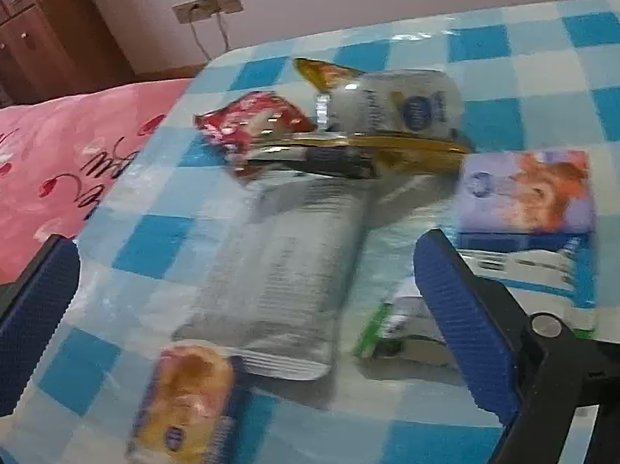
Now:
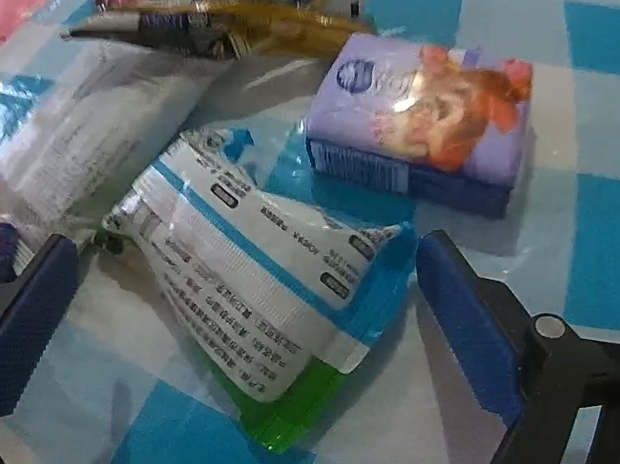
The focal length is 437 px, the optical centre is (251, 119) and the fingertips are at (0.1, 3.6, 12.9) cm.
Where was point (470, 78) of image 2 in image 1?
[552, 171]
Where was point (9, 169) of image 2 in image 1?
[223, 303]
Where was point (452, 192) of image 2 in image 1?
[556, 245]
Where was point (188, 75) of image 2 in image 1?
[353, 194]
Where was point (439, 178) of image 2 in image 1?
[548, 238]
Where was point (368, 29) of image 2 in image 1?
[469, 147]
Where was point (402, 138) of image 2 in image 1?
[522, 219]
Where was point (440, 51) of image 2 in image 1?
[528, 156]
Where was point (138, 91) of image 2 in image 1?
[324, 211]
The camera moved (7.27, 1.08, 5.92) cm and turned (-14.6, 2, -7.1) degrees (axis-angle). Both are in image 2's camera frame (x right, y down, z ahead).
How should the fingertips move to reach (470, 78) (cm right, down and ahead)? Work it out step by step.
Match in image 1: (552, 171)
Lens distortion: too large to triangulate
Depth ≈ 13.4 cm
Right of the camera ≈ 7.4 cm
Down from the camera ≈ -1.4 cm
Offset = (right, down, depth) - fingertips = (7.4, -1.4, 13.4) - (0.1, 3.6, 12.9) = (7.3, -5.0, 0.5) cm
Would closing now pinch that exact spot? no
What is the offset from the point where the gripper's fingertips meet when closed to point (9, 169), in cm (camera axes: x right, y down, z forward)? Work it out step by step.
Match in image 1: (223, 303)
Lens distortion: too large to triangulate
Depth ≈ 18.6 cm
Right of the camera ≈ -11.6 cm
Down from the camera ≈ 2.4 cm
Offset = (right, down, depth) - fingertips = (-11.6, 2.4, 18.6) - (0.1, 3.6, 12.9) = (-11.7, -1.2, 5.7) cm
Would closing now pinch that exact spot? no
